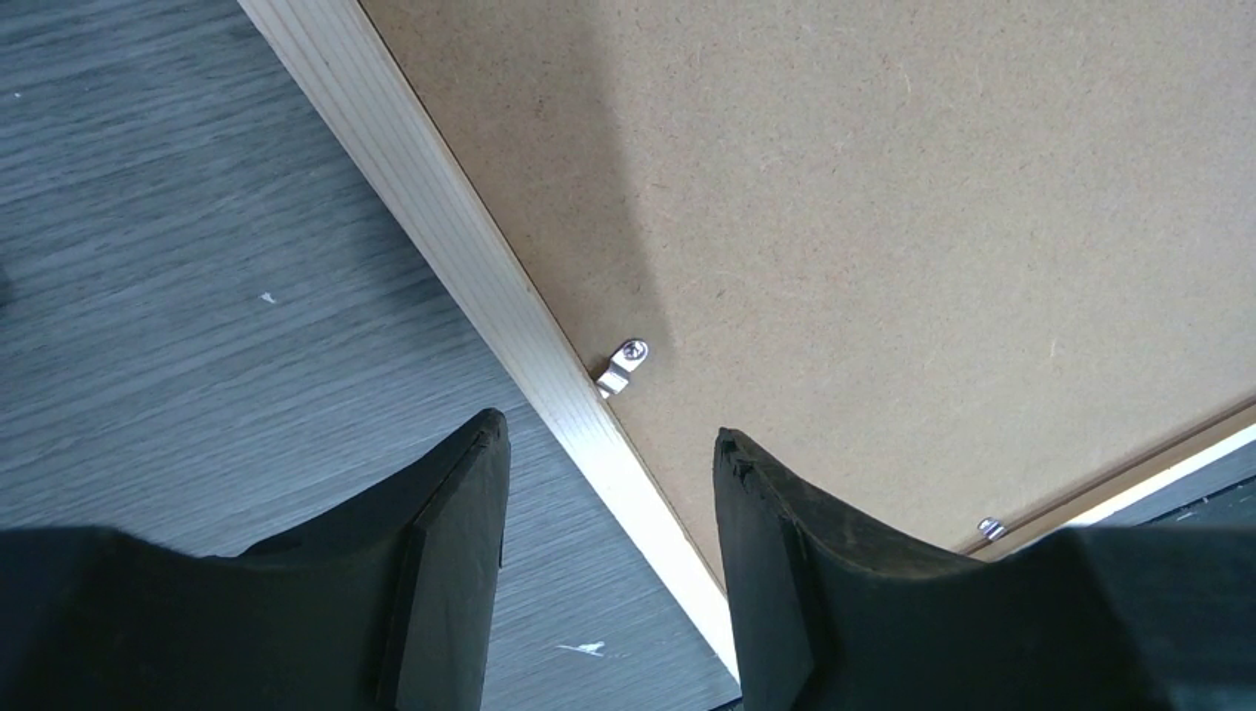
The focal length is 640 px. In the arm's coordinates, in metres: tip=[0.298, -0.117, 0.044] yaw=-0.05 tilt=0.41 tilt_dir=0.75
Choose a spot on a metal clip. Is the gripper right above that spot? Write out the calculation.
Metal clip: pixel (612, 381)
Where the gripper would land: (589, 380)
Gap right in the picture: about 0.008 m
Gap up in the picture: about -0.006 m
Picture right, in the arm's axes = (cos(yaw), sin(yaw)) = (cos(-0.05), sin(-0.05)) = (0.999, -0.050)
Picture up, in the arm's axes = (-sin(yaw), cos(yaw)) = (0.050, 0.999)
Move = gap right * picture right + gap up * picture up = 0.008 * (0.999, -0.050) + (-0.006) * (0.050, 0.999) = (0.008, -0.006) m
New position = tip + move = (0.298, -0.117) + (0.008, -0.006) = (0.306, -0.123) m
Distance to move = sqrt(0.008^2 + (-0.006)^2) = 0.010 m
Lined up (within 0.02 m)? 0.010 < 0.02, so yes
